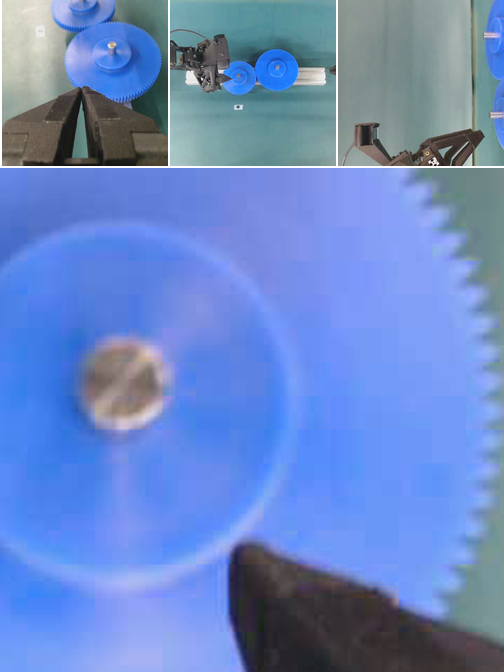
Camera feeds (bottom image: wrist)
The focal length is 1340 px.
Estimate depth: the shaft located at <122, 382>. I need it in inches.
7.7 inches

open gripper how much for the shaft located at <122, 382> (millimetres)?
13 millimetres

